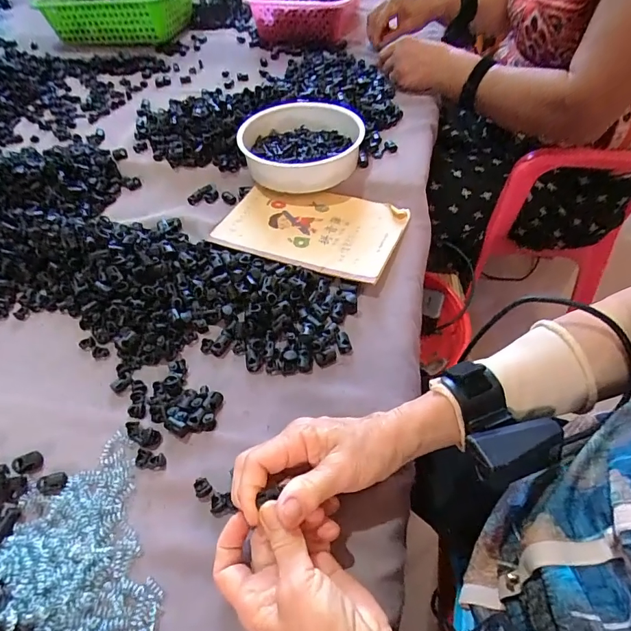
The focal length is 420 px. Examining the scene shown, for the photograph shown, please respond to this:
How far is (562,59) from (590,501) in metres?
0.654

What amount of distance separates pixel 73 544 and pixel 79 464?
0.211 feet

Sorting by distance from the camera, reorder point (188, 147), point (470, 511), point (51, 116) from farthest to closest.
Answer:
point (51, 116) > point (188, 147) > point (470, 511)

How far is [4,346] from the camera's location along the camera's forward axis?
0.435 m

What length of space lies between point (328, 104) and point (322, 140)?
0.073 metres

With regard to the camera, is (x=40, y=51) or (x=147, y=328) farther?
(x=40, y=51)

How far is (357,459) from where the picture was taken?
0.904ft

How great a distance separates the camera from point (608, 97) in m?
0.585

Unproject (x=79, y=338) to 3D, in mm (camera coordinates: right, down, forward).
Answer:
(-241, 25, 432)

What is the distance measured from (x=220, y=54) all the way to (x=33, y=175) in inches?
21.37

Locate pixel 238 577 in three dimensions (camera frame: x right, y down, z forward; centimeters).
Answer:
(-4.9, 16.8, 26.0)

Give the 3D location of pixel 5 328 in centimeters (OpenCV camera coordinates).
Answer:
(-32.9, 1.6, 44.9)

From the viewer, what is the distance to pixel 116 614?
26.8 cm

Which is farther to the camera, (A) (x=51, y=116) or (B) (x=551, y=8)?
(A) (x=51, y=116)

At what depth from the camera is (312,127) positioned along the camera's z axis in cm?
63.5

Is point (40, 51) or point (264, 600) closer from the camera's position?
point (264, 600)

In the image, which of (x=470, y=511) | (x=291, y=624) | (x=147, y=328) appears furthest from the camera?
(x=470, y=511)

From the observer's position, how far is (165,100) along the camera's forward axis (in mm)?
746

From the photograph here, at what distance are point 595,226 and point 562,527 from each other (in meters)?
0.675

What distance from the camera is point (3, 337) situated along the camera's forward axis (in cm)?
44.2

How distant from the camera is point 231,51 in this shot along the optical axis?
0.961 metres

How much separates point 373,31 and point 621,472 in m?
0.953

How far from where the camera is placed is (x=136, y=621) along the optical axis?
26.7 cm
